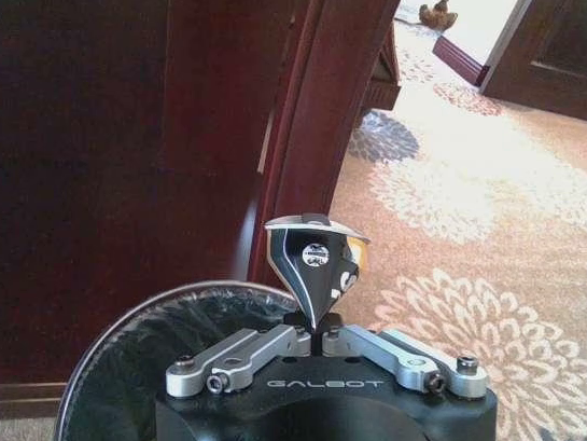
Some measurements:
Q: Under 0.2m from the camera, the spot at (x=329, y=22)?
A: no
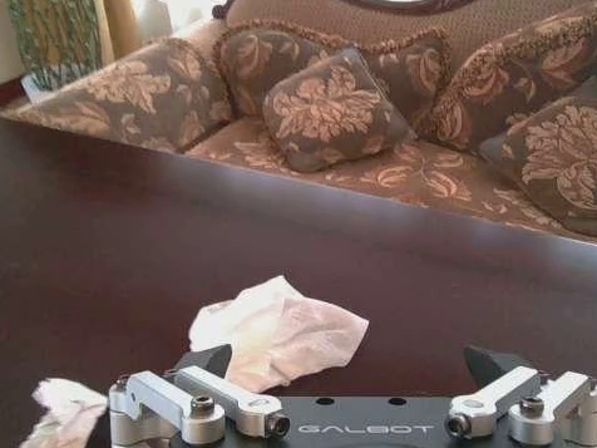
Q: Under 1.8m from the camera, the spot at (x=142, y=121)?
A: yes
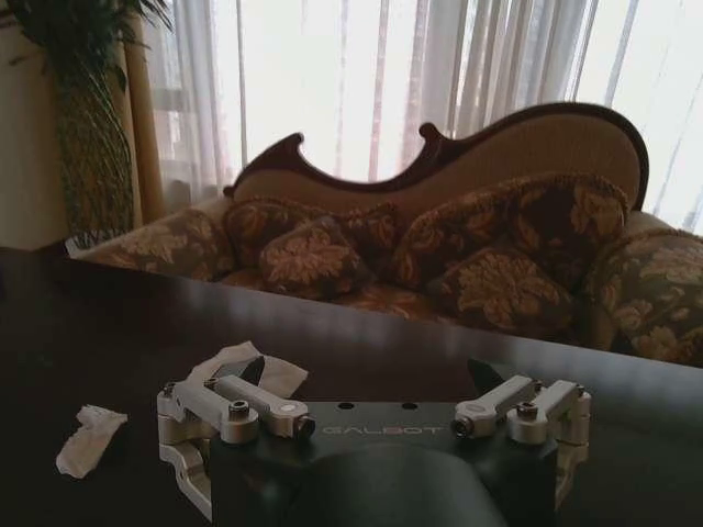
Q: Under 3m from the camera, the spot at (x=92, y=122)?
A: yes
